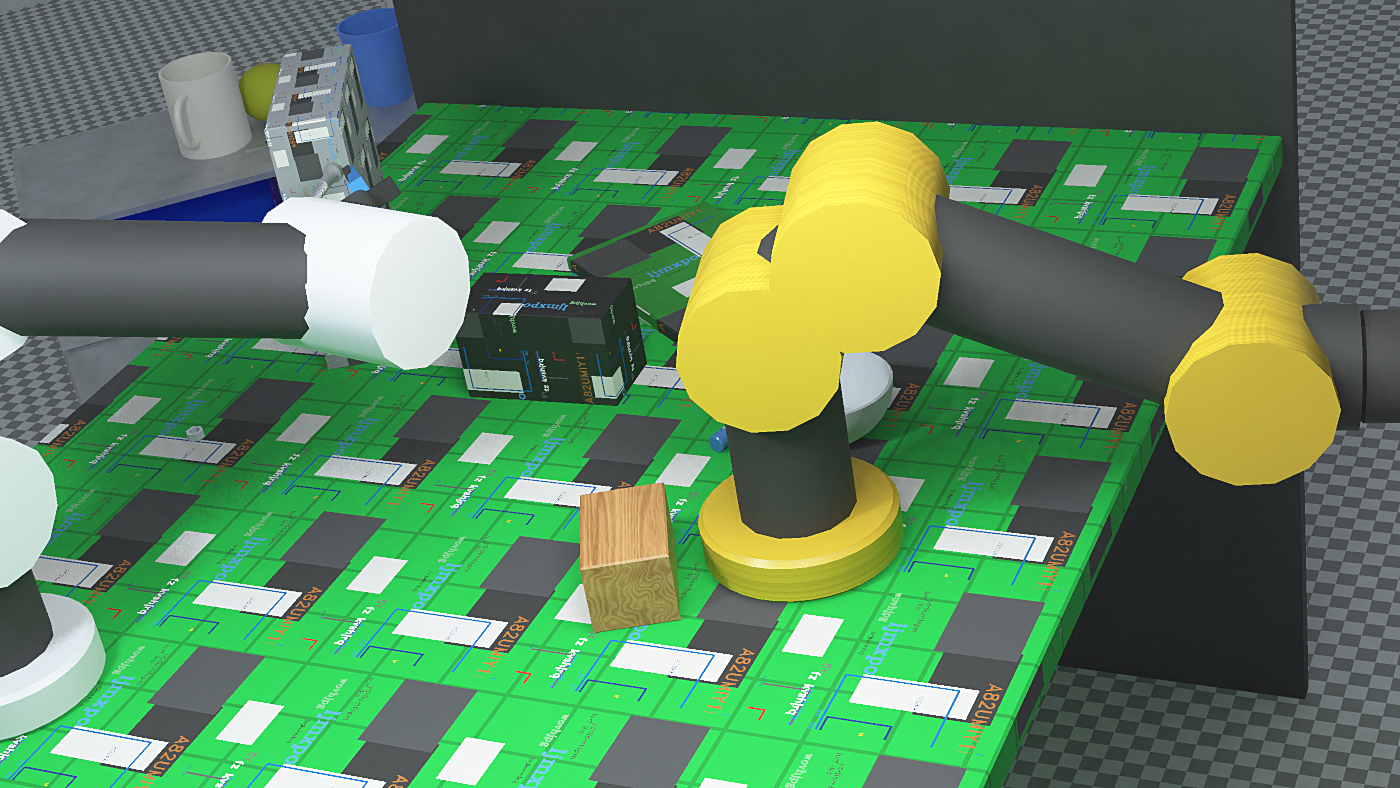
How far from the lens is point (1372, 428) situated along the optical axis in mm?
2784

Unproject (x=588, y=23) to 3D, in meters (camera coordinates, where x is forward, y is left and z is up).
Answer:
(2.290, 0.111, 0.369)

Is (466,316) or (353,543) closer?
(353,543)

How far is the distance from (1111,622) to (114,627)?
1.15 m

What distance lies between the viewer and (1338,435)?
278.2cm

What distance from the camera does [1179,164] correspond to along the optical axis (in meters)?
2.04

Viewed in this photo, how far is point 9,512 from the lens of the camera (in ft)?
4.99

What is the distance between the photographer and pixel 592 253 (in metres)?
2.04

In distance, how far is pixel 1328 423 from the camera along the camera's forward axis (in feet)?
4.76

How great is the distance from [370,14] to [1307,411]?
1.78 metres

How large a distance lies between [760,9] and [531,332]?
21.15 inches

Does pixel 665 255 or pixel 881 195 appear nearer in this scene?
pixel 881 195

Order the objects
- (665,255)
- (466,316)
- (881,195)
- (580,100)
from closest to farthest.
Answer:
(881,195) → (466,316) → (665,255) → (580,100)

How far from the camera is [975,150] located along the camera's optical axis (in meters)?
2.13

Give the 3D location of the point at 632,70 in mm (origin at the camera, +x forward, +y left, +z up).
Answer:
(2299, 68, 324)

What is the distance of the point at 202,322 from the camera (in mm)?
1499

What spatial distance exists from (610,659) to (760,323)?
0.26 metres
